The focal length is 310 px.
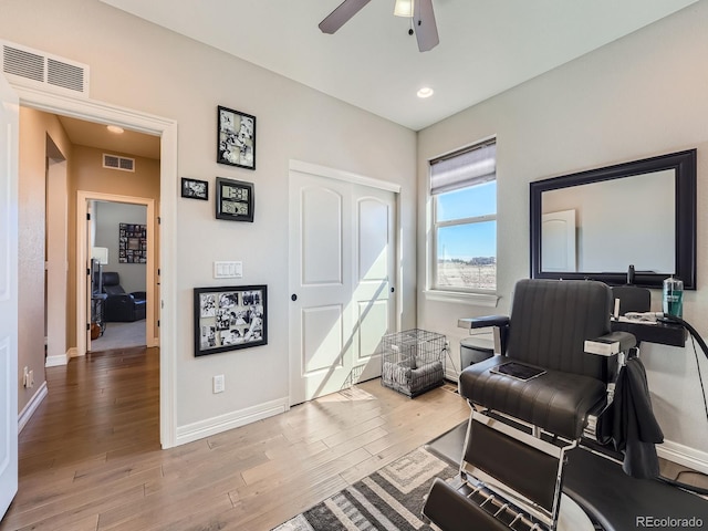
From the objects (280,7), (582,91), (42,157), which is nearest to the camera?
(280,7)

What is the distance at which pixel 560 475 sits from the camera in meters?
1.26

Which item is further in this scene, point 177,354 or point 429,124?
point 429,124

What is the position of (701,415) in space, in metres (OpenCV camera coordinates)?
(2.09, 0.90, 1.87)

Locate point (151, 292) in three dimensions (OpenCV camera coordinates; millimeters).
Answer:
(-2930, 391, 4496)

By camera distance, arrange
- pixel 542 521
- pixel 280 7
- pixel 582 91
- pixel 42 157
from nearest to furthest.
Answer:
pixel 542 521 → pixel 280 7 → pixel 582 91 → pixel 42 157

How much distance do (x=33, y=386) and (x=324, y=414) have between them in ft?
8.12

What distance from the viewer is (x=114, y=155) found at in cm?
424

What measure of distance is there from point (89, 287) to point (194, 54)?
3547 mm

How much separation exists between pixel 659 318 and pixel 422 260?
209cm

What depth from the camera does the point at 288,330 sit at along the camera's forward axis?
103 inches

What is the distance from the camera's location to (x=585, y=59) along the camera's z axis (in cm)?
229

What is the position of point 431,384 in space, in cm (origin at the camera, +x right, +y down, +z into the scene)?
(76, 115, 302)

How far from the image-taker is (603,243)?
2229mm

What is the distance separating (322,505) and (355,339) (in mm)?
1644

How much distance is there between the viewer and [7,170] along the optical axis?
1514mm

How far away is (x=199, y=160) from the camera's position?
2.19 metres

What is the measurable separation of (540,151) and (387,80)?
1400 millimetres

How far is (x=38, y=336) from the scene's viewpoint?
2826 mm

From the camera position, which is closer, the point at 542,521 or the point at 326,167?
the point at 542,521

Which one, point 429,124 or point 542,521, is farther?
point 429,124

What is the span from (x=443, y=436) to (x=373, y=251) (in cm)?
178

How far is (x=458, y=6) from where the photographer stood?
186 centimetres
